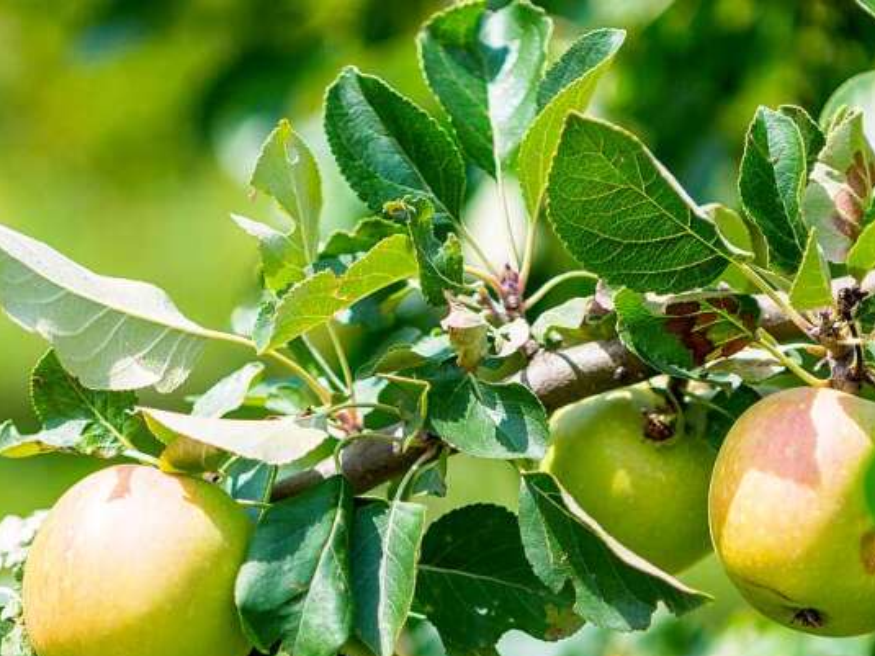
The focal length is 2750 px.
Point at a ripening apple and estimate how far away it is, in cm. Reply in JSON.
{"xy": [813, 516], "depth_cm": 71.3}
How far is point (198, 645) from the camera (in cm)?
74.2
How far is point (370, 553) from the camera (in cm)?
74.7
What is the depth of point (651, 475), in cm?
77.5
